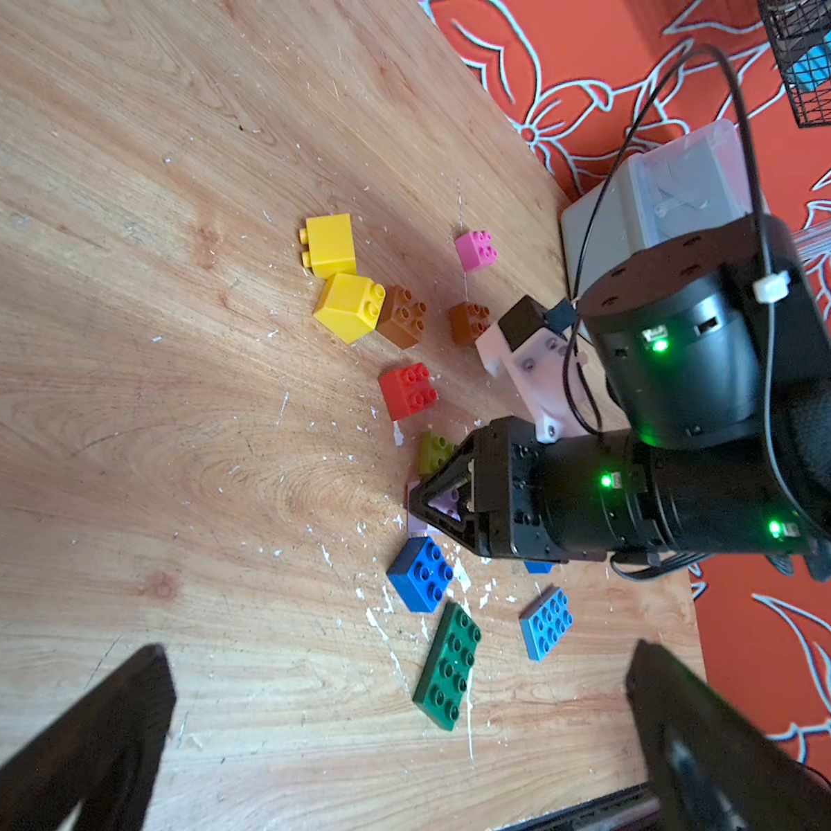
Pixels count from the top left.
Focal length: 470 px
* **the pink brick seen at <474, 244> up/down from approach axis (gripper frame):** up by 1.4 centimeters
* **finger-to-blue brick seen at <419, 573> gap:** 20.4 centimeters
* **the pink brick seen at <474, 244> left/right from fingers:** right by 7.6 centimeters
